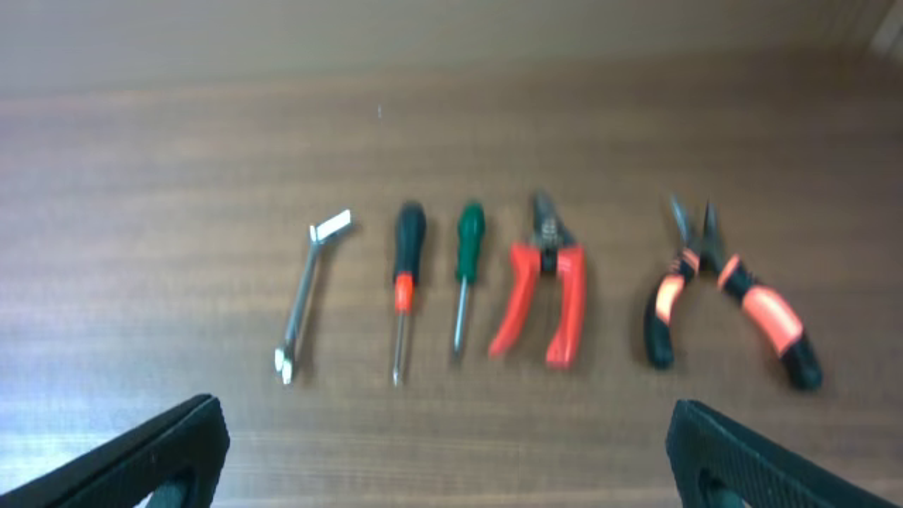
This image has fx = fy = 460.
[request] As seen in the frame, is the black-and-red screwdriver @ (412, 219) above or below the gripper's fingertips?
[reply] above
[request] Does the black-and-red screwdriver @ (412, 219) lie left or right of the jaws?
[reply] left
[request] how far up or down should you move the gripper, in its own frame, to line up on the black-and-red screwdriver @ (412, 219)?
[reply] down by 48 mm
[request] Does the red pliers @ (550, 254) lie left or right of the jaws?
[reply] right
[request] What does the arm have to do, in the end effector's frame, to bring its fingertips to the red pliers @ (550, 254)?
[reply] right by 70 mm, then down by 61 mm, then forward by 215 mm
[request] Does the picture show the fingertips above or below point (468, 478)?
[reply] above
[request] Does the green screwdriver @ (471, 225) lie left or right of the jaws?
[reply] right
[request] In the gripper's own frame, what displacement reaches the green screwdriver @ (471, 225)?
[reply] right by 16 mm, then down by 49 mm, then forward by 240 mm
